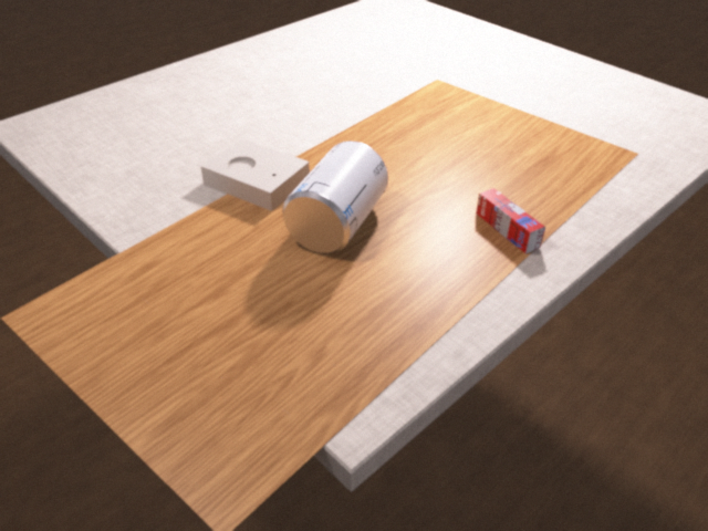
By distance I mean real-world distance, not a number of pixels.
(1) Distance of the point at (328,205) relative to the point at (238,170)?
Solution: 18 cm
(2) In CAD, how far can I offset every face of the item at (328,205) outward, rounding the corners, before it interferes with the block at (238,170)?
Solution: 3 cm
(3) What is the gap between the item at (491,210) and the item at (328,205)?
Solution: 10 cm
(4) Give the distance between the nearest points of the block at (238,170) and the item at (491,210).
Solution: 20 cm
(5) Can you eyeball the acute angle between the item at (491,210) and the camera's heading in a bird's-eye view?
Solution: 31°
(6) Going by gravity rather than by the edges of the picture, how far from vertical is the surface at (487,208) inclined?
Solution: 1°
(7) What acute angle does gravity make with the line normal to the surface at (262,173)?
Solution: 0°
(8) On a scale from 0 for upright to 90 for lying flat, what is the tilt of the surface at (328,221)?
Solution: 0°
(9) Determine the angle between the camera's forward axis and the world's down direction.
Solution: 49°
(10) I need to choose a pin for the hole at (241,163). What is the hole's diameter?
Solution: 3 cm
